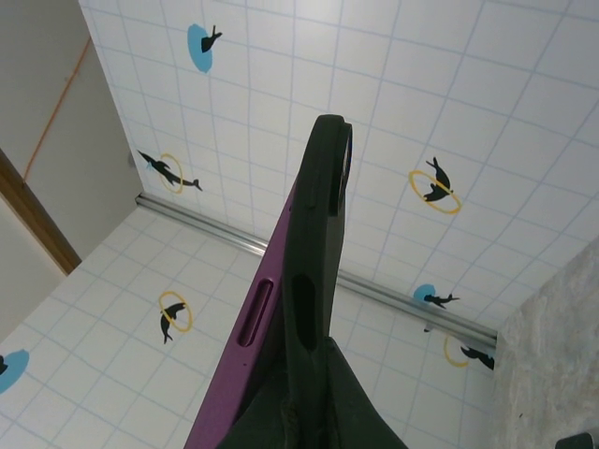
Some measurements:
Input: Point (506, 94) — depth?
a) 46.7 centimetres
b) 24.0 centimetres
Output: a
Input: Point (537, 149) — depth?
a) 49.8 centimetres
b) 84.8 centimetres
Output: a
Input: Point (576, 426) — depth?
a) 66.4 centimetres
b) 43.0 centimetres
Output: b
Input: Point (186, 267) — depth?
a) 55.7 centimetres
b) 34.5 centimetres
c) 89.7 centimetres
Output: c
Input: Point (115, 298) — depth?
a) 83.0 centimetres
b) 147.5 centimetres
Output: a
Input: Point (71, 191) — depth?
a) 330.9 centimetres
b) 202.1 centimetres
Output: b
